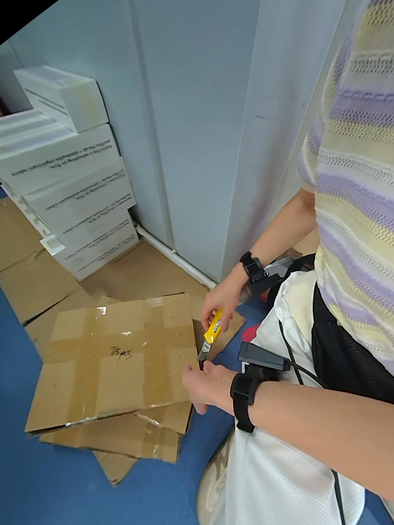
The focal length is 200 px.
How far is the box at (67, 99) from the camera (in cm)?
64.2
